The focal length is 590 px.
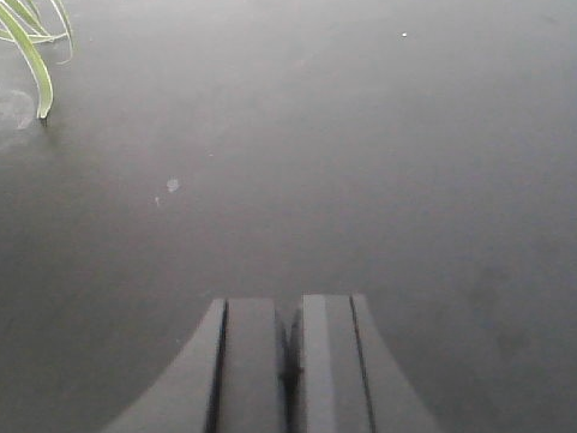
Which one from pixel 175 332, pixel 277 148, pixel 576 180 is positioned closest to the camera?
pixel 175 332

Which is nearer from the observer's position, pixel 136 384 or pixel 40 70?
pixel 136 384

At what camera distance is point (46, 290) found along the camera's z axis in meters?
0.333

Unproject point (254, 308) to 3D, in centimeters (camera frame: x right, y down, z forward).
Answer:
(-0.6, 1.7, 11.1)

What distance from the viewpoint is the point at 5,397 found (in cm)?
28.0

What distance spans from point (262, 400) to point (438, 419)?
175mm

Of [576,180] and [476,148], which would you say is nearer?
[576,180]

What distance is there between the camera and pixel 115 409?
0.267 meters

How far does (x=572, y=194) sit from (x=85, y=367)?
27.7 cm

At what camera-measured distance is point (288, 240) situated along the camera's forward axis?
0.339m

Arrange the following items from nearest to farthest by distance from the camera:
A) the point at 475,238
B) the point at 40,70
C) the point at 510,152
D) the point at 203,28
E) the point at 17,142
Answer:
1. the point at 475,238
2. the point at 510,152
3. the point at 17,142
4. the point at 40,70
5. the point at 203,28

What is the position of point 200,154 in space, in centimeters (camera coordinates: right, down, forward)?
(-6.3, -4.5, 42.3)

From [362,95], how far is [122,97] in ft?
0.693

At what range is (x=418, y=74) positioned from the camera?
0.474m

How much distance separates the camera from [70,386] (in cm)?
28.0

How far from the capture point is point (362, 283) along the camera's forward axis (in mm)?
305

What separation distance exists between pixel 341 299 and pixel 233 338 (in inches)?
0.85

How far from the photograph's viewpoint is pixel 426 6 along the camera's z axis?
1.918 ft

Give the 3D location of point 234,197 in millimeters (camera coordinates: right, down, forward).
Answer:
(-35, -12, 378)

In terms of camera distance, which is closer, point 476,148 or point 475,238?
point 475,238

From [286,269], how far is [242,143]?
0.452 ft

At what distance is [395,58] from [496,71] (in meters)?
0.086

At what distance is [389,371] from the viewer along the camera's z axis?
0.093 metres
